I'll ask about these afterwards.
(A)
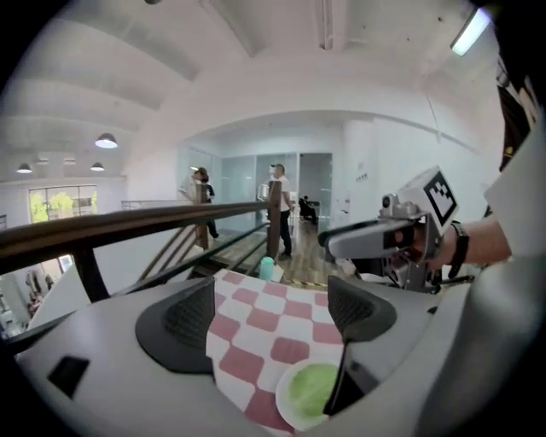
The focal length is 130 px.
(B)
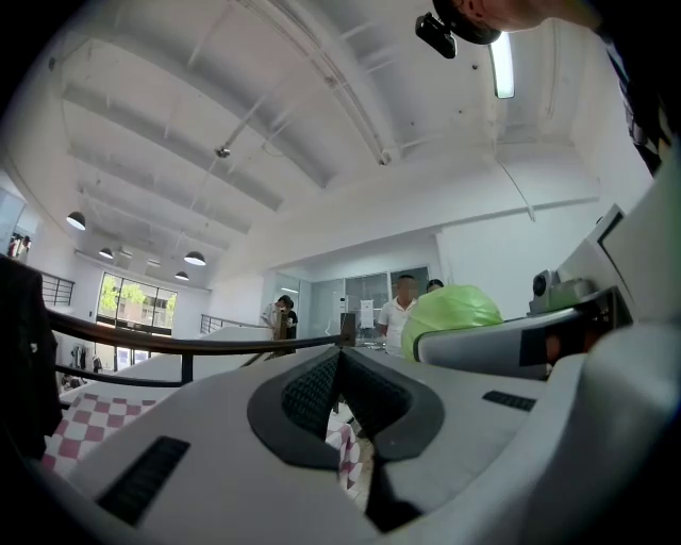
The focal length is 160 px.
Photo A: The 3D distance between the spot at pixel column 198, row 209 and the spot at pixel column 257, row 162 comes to 367 cm.
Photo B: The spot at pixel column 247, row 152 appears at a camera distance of 224 cm.
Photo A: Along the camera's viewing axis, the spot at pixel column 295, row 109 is 132 cm out.
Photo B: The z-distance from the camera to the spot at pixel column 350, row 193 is 246 cm.
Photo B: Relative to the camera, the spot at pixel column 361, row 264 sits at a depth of 428 cm.
